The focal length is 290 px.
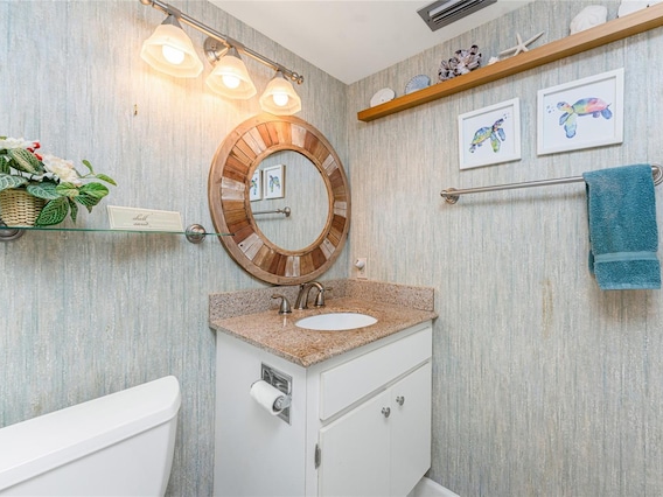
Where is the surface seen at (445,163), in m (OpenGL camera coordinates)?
(0.57, 0.42, -1.41)

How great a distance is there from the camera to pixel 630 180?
2.92 ft

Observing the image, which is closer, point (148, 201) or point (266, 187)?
point (148, 201)

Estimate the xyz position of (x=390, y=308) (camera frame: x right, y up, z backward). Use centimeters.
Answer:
(32, -32, -153)

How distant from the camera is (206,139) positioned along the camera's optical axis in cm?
126

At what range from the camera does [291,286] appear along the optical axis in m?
1.53

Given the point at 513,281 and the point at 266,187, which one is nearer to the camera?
the point at 513,281

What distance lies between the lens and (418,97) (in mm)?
1418

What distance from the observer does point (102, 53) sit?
1.04 metres

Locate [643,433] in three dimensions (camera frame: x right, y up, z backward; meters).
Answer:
(1.06, -0.63, -0.94)

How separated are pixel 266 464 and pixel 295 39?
6.01 ft

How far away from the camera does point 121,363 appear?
106 cm

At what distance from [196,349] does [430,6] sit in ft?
5.68

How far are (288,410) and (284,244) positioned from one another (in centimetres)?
78

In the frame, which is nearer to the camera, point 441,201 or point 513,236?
point 513,236

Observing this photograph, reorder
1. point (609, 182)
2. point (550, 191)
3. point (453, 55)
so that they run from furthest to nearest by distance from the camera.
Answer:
point (453, 55)
point (550, 191)
point (609, 182)

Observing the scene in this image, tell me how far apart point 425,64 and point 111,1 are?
1325 millimetres

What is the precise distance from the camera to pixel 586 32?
984 mm

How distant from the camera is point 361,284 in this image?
1.76 m

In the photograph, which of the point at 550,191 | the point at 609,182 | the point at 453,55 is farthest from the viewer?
the point at 453,55

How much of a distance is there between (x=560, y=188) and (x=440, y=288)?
65cm

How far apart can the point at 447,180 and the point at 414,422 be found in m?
1.13

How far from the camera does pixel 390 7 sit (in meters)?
1.25
